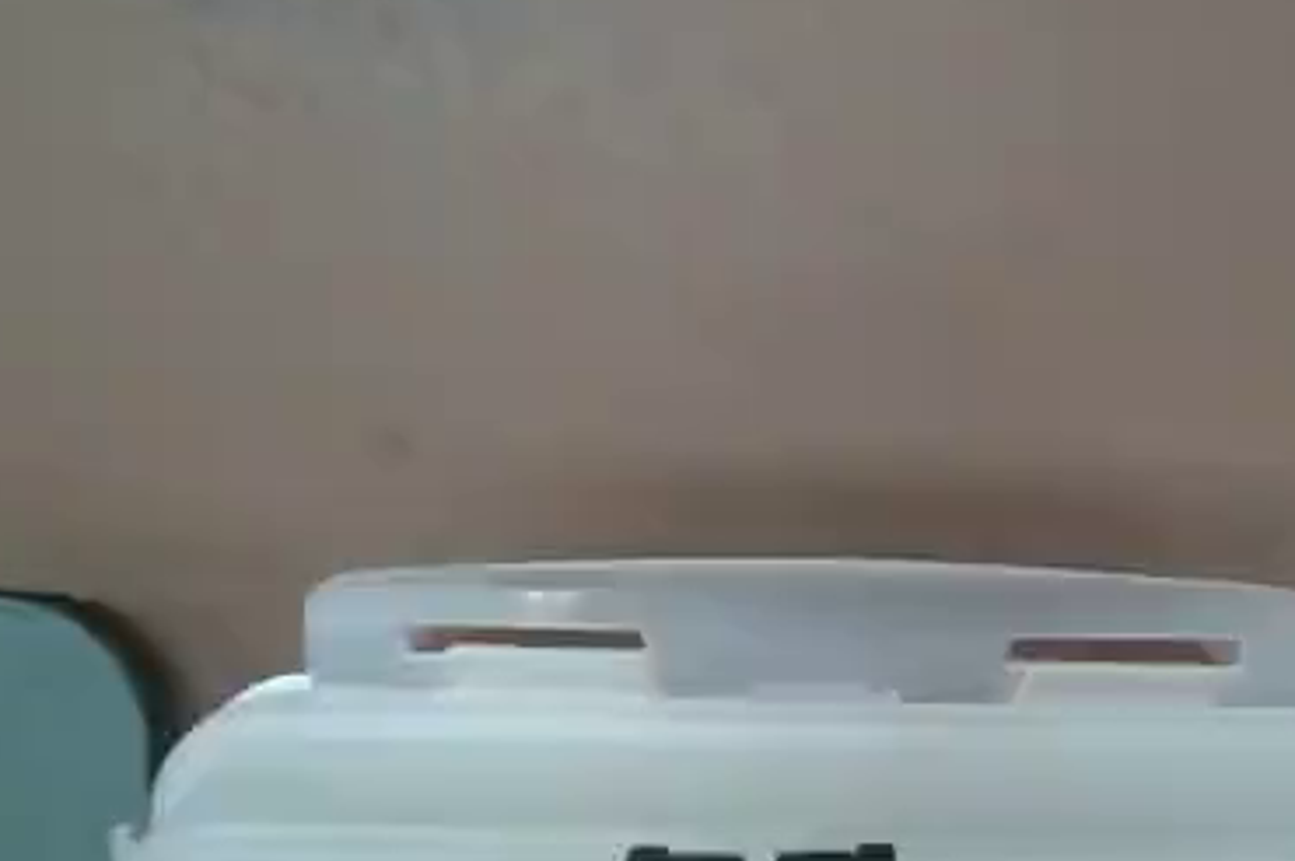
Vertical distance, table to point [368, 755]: 12.9 cm
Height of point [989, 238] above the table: 0.0 cm
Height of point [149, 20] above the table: 0.0 cm
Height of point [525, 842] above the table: 13.4 cm
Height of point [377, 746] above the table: 12.9 cm
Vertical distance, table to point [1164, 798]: 13.6 cm
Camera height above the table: 32.6 cm
